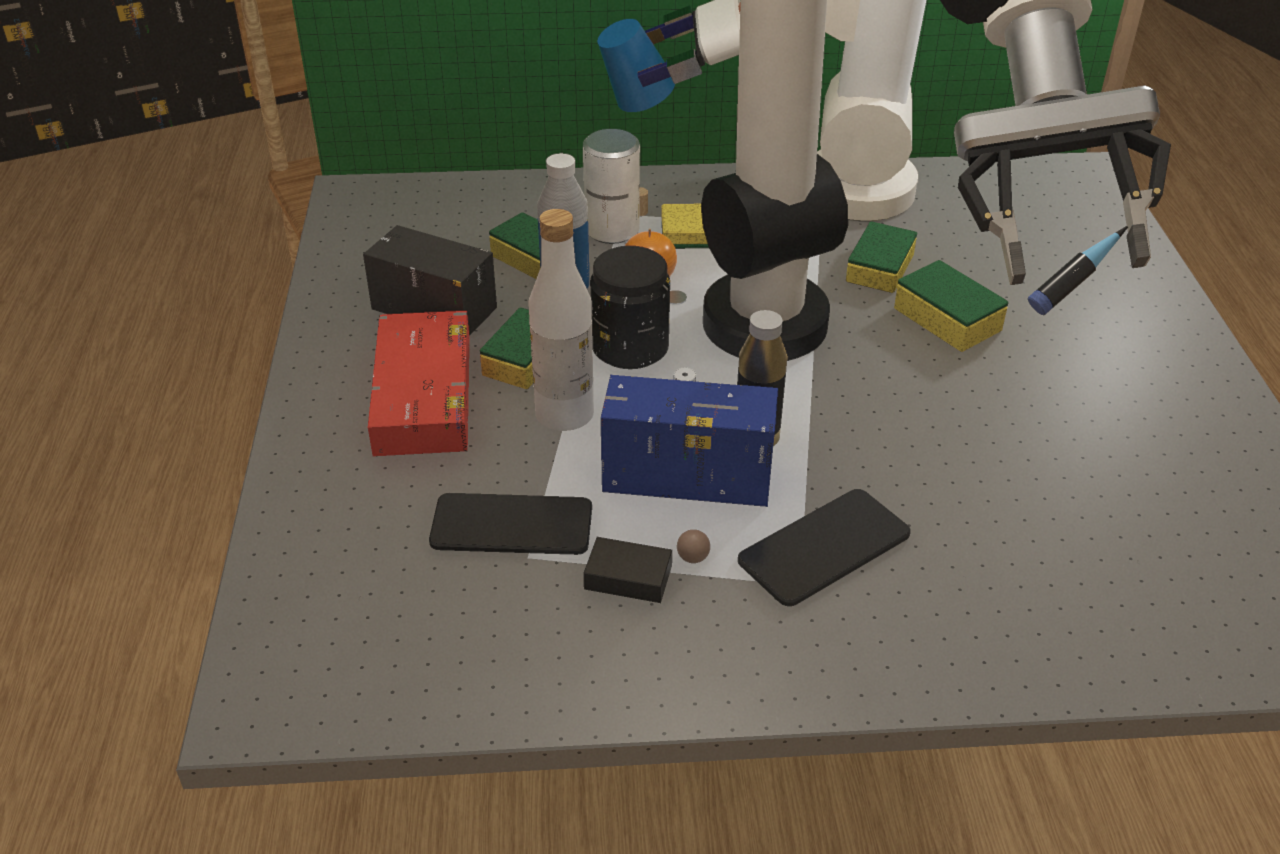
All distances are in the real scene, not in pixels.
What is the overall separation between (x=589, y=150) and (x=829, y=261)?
31.1 centimetres

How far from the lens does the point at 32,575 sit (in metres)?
2.33

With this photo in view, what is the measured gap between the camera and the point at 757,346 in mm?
1243

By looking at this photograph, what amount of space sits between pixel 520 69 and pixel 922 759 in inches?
46.75

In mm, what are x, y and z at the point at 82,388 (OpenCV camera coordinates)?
(-1145, -79, 2725)

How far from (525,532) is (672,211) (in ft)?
1.80

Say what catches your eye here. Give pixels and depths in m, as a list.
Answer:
- phone (823,547): 1.203 m
- box (628,569): 1.162 m

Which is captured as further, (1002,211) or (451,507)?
(451,507)

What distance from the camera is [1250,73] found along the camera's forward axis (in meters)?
3.83

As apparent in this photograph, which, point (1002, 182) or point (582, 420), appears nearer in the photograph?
point (1002, 182)

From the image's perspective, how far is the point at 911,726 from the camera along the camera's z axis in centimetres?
106.4

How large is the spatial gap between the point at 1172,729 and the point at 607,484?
53.4 centimetres

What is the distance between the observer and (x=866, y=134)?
1570 millimetres

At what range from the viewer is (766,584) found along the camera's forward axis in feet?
3.84

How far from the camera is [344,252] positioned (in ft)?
5.18

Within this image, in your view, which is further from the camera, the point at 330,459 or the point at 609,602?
the point at 330,459

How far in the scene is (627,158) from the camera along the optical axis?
1523 millimetres

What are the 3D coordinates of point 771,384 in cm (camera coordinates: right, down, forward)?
(12.5, -4.0, 126.1)
